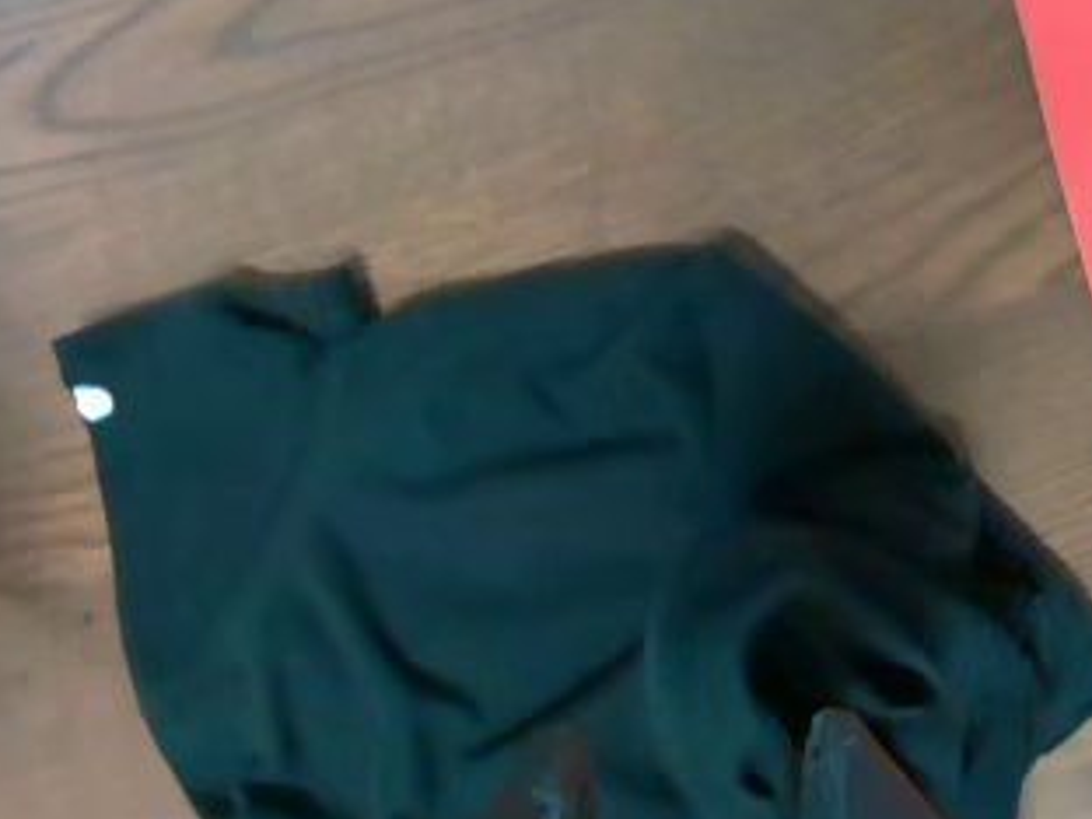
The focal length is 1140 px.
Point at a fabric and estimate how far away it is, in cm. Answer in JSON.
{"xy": [526, 512], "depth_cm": 48.5}
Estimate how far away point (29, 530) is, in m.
0.527
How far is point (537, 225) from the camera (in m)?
0.516
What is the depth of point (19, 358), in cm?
54.9
